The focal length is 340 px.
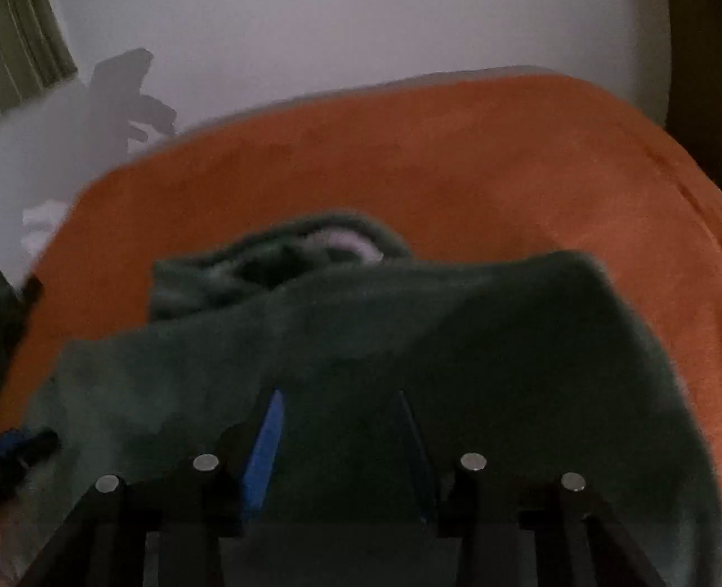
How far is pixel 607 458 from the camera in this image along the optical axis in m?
0.117

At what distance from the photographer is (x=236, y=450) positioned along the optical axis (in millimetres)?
81

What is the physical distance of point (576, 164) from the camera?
35.2 cm

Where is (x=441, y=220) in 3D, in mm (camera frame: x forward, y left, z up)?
(319, -78, 71)

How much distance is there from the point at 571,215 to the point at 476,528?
328mm

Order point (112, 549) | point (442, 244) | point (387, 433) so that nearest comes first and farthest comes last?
point (112, 549) < point (387, 433) < point (442, 244)

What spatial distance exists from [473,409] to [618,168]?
402 mm

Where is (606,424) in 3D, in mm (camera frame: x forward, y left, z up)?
(128, -123, -62)

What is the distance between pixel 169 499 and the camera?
0.058 meters

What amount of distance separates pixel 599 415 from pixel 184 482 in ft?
0.574

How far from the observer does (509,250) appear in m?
0.274

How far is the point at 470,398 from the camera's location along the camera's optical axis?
16.1 centimetres

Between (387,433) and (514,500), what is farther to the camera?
(387,433)

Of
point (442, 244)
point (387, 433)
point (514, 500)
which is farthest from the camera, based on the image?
point (442, 244)

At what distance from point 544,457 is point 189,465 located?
0.479ft

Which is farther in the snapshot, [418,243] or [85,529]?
[418,243]

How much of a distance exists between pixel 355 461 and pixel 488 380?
78mm

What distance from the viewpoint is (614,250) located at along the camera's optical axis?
25.1 cm

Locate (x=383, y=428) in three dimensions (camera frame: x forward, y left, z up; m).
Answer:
(0.155, -0.011, -0.065)

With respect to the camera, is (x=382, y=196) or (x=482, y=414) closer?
(x=482, y=414)

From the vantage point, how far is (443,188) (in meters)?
0.356

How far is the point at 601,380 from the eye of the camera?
0.142 m

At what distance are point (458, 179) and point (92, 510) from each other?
1.313 feet
